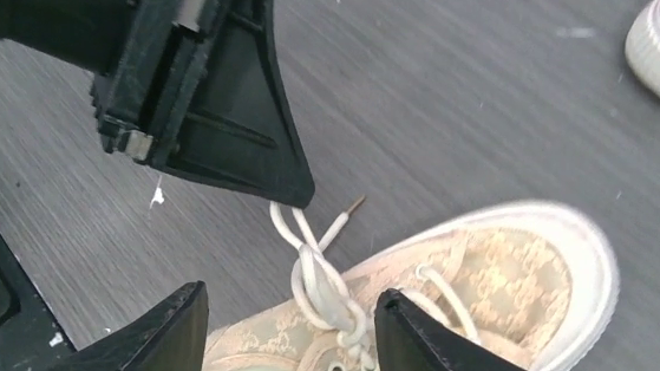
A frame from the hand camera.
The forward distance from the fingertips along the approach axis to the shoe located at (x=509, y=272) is 0.067 m.
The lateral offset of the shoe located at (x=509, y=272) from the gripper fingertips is 0.107 m right.
